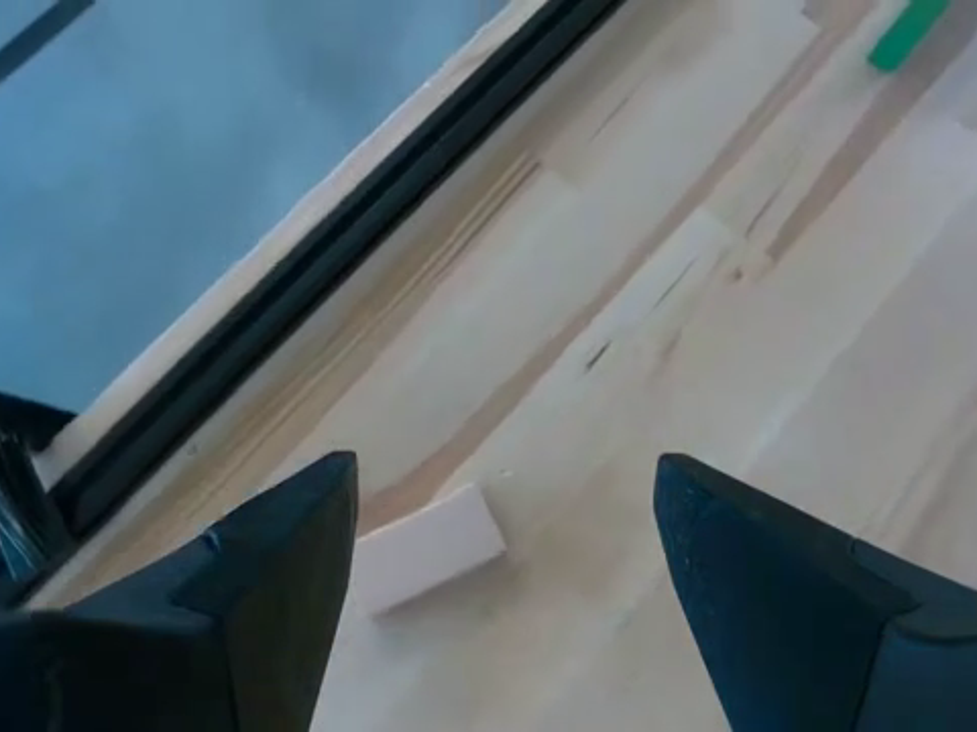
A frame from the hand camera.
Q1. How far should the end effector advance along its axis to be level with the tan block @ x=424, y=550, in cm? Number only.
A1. 11.9

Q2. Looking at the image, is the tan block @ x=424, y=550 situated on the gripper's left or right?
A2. left

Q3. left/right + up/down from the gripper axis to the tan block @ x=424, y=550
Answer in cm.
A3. 2.4 to the left and 9.6 down

